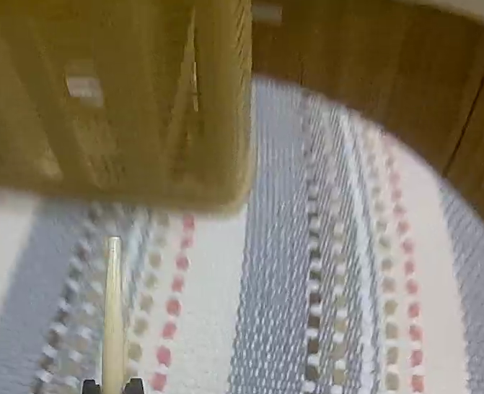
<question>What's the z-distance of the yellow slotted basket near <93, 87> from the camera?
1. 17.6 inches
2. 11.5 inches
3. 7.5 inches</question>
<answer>3. 7.5 inches</answer>
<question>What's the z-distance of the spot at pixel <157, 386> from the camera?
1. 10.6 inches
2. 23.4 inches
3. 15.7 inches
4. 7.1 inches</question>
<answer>4. 7.1 inches</answer>
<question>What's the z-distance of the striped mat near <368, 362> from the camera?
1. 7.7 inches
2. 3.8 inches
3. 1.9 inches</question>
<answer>1. 7.7 inches</answer>
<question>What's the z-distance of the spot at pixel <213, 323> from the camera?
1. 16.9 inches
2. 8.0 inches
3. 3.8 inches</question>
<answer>2. 8.0 inches</answer>
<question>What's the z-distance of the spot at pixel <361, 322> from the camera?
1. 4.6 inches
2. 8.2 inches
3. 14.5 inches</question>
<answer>2. 8.2 inches</answer>
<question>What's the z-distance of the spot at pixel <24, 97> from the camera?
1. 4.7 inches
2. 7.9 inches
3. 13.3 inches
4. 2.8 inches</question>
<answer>2. 7.9 inches</answer>
